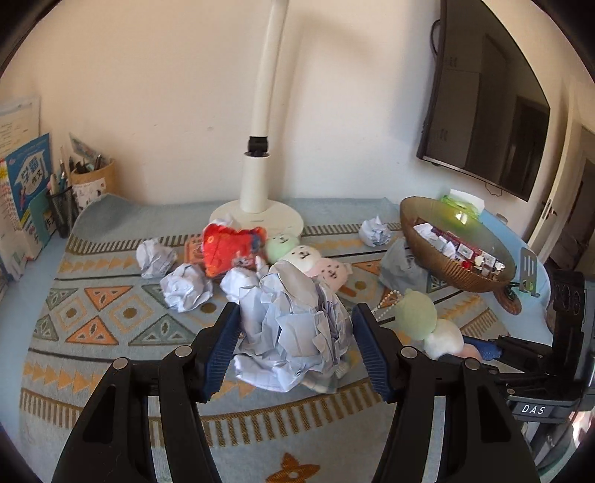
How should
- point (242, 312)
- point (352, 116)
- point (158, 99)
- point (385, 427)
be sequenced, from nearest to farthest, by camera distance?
point (242, 312), point (385, 427), point (158, 99), point (352, 116)

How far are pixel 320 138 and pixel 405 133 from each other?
22.3 cm

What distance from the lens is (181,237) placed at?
33.4cm

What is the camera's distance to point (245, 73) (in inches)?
11.88

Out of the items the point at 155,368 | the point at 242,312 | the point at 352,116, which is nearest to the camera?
the point at 155,368

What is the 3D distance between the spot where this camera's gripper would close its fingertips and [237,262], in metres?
0.123

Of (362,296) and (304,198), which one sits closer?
(362,296)

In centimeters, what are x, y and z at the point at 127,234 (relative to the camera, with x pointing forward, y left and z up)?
(31.7, 28.9, 2.3)

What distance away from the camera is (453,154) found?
0.397 metres

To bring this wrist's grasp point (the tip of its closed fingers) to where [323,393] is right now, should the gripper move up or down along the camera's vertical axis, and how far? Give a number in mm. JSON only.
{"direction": "down", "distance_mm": 100}

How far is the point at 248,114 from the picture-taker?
35.3cm

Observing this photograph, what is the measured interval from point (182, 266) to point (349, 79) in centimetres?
43.8

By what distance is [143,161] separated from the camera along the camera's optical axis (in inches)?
13.35

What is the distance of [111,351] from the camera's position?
165 millimetres

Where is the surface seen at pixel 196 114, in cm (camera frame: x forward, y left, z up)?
(32.5, 17.3, 23.4)

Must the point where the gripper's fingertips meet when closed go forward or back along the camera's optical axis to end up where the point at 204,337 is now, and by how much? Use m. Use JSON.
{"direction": "back", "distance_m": 0.050}

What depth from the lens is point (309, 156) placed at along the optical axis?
0.439 metres

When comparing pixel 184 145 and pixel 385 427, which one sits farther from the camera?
pixel 184 145

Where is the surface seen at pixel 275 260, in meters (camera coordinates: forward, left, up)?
(0.274, 0.023, -0.015)

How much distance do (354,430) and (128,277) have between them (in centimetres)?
32.1

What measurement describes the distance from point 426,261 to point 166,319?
35.8 cm

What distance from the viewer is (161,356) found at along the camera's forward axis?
0.181 m

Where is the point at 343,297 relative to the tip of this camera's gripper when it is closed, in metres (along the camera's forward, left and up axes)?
(0.153, -0.063, -0.029)

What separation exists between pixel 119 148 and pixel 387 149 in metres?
0.573

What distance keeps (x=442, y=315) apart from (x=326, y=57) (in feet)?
1.582

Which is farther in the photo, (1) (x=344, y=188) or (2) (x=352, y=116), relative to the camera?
(1) (x=344, y=188)

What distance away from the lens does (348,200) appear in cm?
52.0
